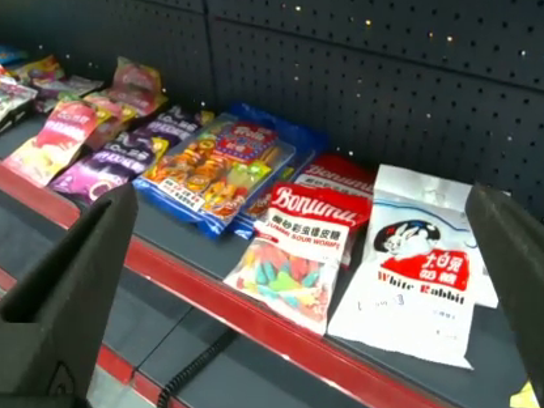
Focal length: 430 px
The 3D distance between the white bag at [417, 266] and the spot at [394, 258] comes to 2.6 centimetres.
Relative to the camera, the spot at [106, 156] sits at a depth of 64.9 centimetres.
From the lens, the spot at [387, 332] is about 43.1 centimetres away.
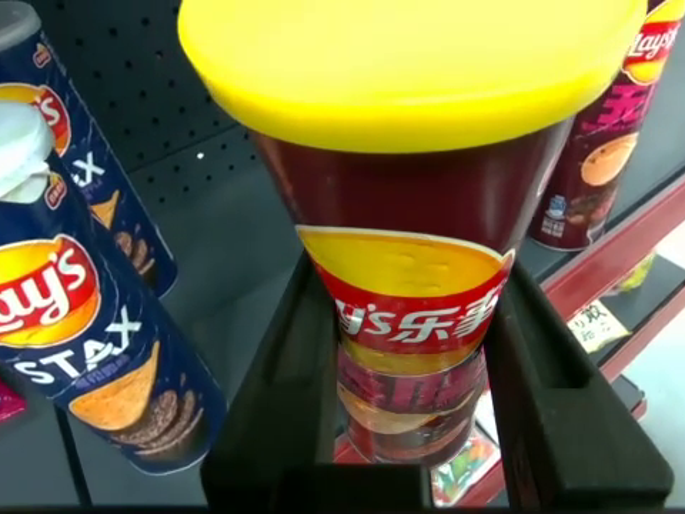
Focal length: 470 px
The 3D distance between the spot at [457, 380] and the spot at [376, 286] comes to 4.2 centimetres.
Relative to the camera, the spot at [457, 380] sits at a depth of 10.6 centimetres.
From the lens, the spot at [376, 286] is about 7.8 centimetres away.
